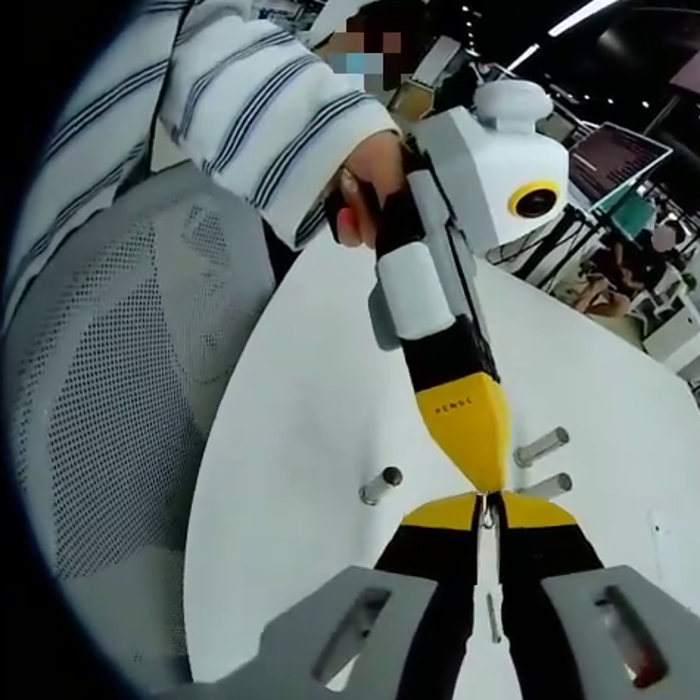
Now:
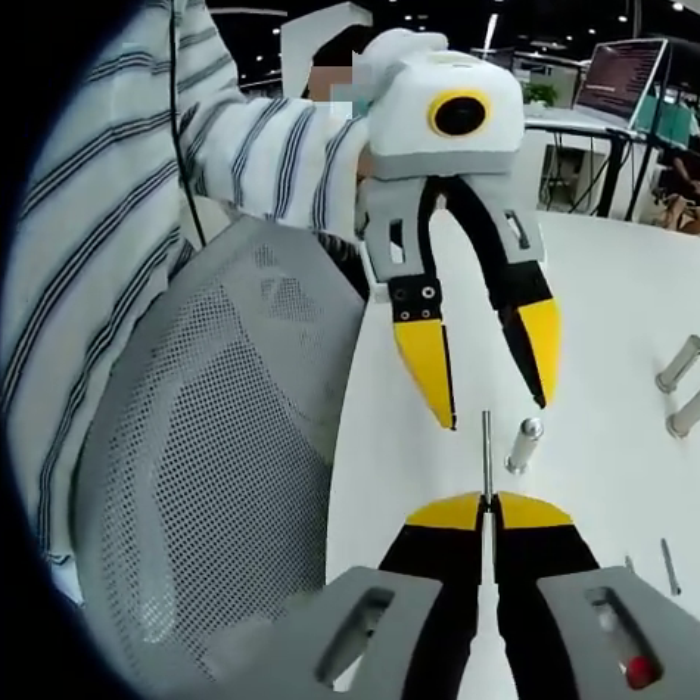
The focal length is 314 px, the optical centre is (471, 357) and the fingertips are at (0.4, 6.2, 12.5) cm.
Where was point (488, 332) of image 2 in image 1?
[391, 370]
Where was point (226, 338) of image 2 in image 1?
[139, 279]
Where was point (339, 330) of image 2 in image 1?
[244, 304]
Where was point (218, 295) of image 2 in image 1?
[147, 233]
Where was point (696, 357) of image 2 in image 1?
[557, 446]
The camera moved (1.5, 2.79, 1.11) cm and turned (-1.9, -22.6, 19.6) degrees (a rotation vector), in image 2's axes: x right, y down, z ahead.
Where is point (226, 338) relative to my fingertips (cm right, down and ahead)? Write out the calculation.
In image 1: (139, 279)
Lens distortion: too large to triangulate
Depth by eye ~ 18.8 cm
Right of the camera ~ -19.1 cm
Down from the camera ~ -1.5 cm
From the fingertips = (right, down, depth) - fingertips = (-19.1, -1.5, 18.8) - (0.4, 6.2, 12.5) = (-19.5, -7.7, 6.3) cm
Would the fingertips close on that exact spot? no
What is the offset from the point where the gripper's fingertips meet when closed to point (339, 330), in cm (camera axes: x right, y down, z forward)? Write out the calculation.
In image 1: (244, 304)
Lens distortion: too large to triangulate
Depth by eye ~ 30.3 cm
Right of the camera ~ -13.6 cm
Down from the camera ~ -2.7 cm
From the fingertips = (right, down, depth) - fingertips = (-13.6, -2.7, 30.3) - (0.4, 6.2, 12.5) = (-14.0, -8.9, 17.8) cm
Would the fingertips close on that exact spot? no
